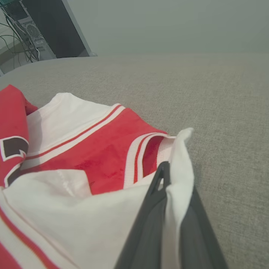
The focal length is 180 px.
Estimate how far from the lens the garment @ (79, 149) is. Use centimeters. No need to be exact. 18 centimeters
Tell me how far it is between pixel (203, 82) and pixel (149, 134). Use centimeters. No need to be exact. 11 centimeters
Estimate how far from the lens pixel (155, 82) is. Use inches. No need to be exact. 10 inches
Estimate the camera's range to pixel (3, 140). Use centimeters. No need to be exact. 18 centimeters
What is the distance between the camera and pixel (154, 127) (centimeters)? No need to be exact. 18 centimeters
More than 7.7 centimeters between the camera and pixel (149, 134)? Yes
